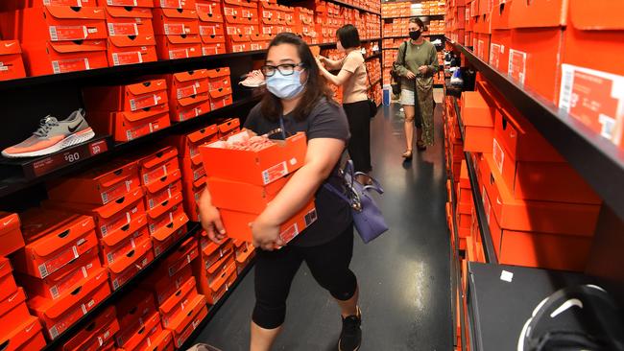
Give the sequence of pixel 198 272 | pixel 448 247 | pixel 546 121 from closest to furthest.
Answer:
1. pixel 546 121
2. pixel 198 272
3. pixel 448 247

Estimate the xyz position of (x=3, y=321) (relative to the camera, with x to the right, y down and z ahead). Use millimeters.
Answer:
(-1098, 521, 1450)

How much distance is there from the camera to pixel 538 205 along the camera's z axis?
966 mm

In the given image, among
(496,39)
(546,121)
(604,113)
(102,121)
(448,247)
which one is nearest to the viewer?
(604,113)

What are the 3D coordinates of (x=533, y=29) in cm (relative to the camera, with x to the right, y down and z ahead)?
(43, -28, 79)

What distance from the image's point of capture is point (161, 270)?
7.81ft

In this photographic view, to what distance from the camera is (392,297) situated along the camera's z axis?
107 inches

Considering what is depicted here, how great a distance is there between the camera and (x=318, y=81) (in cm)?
179

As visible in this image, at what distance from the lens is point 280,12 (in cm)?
374

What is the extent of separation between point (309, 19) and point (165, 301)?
3.48 metres

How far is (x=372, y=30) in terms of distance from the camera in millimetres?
8875

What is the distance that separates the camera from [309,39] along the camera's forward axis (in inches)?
185

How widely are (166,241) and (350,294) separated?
1070mm

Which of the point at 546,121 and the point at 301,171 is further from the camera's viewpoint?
the point at 301,171

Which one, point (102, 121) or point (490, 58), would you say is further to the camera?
point (102, 121)

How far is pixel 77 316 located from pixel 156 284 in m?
0.59

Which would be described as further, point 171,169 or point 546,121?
point 171,169

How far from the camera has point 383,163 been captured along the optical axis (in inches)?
218

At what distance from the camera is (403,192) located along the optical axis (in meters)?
4.48

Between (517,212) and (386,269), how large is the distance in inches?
85.2

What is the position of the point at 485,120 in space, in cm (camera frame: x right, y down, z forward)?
(66, -21, 156)

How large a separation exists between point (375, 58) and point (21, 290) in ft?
28.9

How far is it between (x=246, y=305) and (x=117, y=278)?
1041mm
